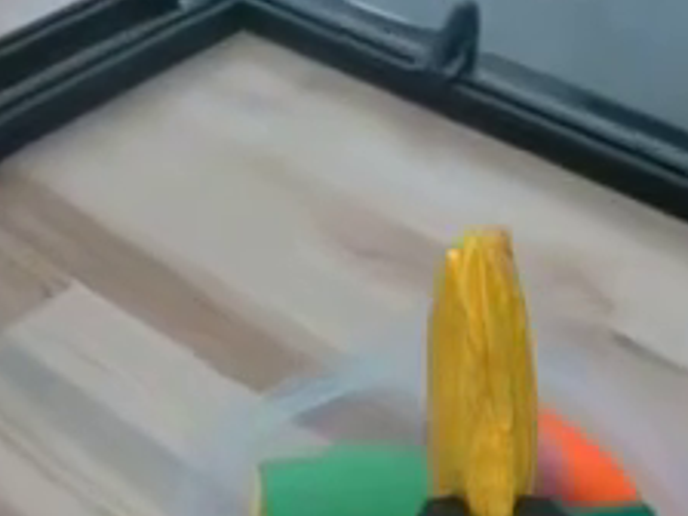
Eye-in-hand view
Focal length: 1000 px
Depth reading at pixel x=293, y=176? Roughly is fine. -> 539 mm
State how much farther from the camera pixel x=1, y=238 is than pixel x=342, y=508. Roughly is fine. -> 181 mm
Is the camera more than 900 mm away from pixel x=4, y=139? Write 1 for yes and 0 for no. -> 0
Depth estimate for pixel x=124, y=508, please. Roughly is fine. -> 375 mm
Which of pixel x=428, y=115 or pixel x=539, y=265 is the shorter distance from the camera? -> pixel x=539, y=265
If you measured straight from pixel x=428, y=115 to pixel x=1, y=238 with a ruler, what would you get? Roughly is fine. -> 243 mm
